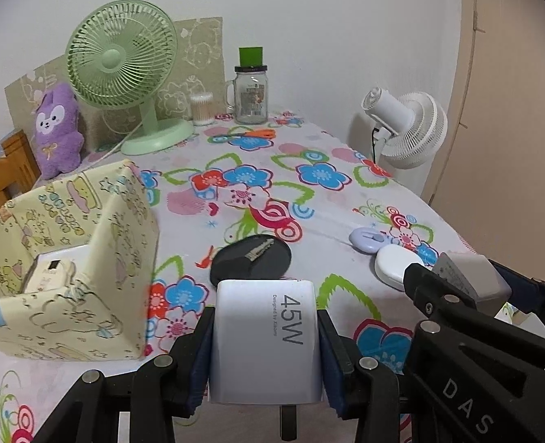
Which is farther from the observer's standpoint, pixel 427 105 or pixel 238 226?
pixel 427 105

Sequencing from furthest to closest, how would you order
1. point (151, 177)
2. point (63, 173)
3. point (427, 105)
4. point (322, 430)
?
point (427, 105), point (63, 173), point (151, 177), point (322, 430)

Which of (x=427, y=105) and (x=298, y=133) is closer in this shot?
(x=298, y=133)

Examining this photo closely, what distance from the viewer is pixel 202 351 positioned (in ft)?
0.26

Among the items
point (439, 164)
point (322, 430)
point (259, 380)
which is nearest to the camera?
point (259, 380)

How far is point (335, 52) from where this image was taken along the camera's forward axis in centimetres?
63.0

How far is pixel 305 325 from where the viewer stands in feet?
0.31

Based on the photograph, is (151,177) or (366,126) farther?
(366,126)

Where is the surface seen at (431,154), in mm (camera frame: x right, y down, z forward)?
(468, -211, 618)

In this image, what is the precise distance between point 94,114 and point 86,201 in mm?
444

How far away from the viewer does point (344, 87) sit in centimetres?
72.4

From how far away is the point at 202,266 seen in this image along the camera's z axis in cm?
23.1

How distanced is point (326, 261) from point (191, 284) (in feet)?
0.43

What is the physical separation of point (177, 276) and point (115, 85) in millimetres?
348

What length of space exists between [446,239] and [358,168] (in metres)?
0.18

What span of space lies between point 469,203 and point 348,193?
1065 mm

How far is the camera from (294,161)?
0.40 metres

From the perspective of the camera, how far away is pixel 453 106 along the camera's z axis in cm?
86.4

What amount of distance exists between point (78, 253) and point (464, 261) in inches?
13.77

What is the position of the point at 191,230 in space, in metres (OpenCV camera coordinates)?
(-0.090, 0.009, 0.269)

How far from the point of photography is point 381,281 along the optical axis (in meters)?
0.22

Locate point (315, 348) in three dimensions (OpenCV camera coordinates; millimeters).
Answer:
(17, 49, 89)

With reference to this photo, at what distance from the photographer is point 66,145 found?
15.55 inches
